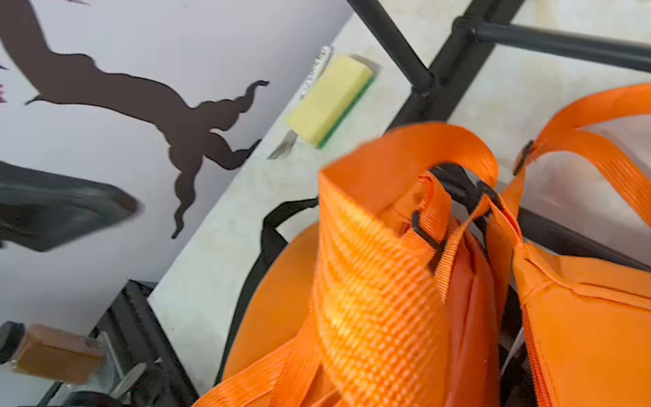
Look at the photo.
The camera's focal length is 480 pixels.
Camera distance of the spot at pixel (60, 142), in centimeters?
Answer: approximately 66.9cm
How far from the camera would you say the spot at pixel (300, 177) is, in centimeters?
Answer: approximately 60.9cm
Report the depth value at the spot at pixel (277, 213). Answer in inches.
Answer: approximately 20.2in
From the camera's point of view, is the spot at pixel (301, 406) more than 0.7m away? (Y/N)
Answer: N
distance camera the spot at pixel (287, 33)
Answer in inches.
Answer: approximately 29.4in
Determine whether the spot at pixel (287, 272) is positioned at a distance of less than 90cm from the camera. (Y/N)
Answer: Y
